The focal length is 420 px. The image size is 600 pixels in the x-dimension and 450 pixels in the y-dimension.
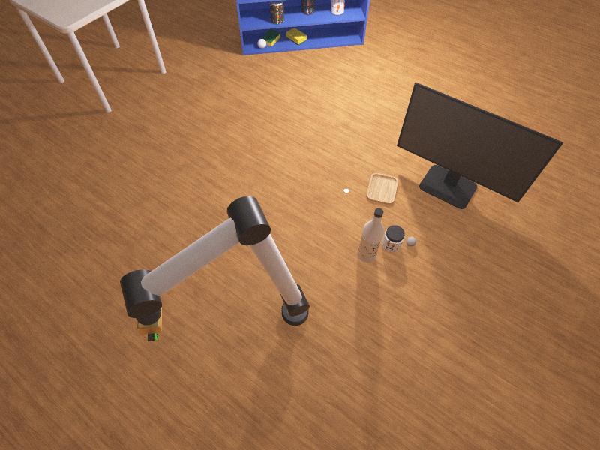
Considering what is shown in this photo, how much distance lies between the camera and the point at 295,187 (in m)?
1.86

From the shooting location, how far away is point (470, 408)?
4.488 ft

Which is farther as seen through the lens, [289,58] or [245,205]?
[289,58]

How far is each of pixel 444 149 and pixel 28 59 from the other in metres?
2.29

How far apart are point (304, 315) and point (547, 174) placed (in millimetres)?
1312

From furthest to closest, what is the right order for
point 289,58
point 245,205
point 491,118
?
point 289,58 → point 491,118 → point 245,205

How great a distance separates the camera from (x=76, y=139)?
2.01 m

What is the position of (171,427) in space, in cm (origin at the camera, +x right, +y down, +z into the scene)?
(-41.1, 64.6, 133.4)

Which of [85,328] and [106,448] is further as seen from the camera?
[85,328]

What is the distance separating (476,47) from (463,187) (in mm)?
1080

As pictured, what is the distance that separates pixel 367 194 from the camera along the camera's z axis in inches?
71.82

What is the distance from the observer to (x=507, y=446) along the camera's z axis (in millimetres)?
1308

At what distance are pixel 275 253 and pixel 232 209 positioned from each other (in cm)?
20.1

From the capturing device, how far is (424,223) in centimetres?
175.8

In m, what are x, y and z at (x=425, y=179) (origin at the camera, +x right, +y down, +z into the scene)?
(0.565, -0.204, 1.875)

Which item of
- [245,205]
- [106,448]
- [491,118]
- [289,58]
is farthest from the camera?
[289,58]

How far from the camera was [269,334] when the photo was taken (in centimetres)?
149.9

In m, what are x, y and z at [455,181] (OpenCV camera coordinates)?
(0.680, -0.189, 1.824)

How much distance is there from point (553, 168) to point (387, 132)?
778mm

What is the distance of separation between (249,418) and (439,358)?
2.225 ft

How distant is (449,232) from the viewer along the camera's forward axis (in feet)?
5.69

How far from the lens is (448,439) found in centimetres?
131.8
